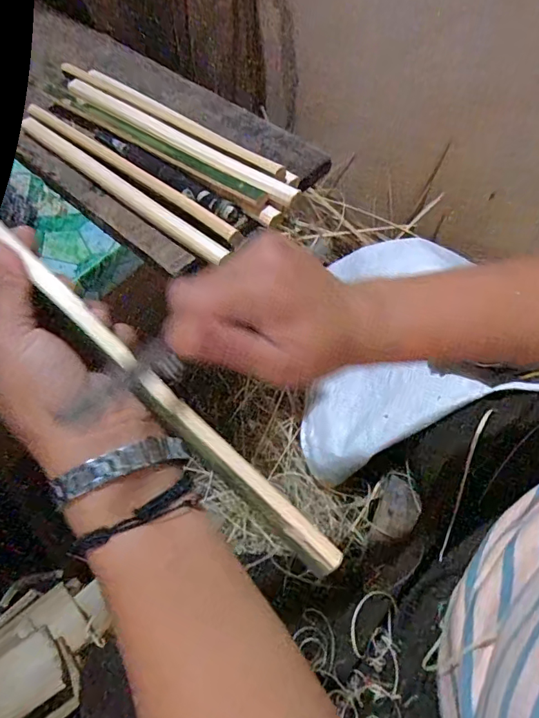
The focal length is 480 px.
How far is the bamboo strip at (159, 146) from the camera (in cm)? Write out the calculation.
Edge pixels: (71, 92), (266, 203)
Real size: about 22.6 cm
Size in the image = sqrt((266 - 71)^2 + (203 - 92)^2) = 224 px
Depth = focal length * real size / size in the image = 480 * 22.6 / 224 = 48.4 cm
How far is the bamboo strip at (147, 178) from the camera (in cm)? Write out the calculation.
Edge pixels: (31, 104), (240, 240)
Real size: about 24.7 cm
Size in the image = sqrt((240 - 31)^2 + (240 - 104)^2) = 249 px
Depth = focal length * real size / size in the image = 480 * 24.7 / 249 = 47.6 cm
